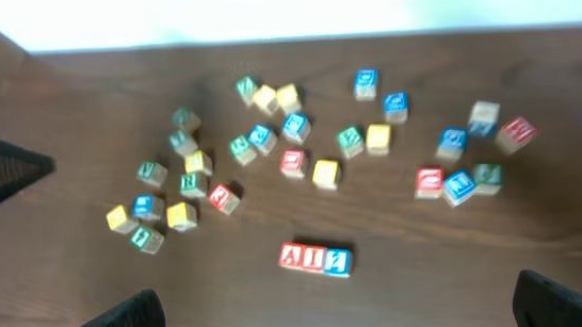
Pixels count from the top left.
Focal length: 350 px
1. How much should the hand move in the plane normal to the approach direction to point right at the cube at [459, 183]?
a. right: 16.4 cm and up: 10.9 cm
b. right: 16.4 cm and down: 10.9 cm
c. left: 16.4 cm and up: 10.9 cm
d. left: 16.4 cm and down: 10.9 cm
b. right: 16.4 cm and down: 10.9 cm
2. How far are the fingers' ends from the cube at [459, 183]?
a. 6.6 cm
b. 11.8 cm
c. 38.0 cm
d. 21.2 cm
c. 38.0 cm
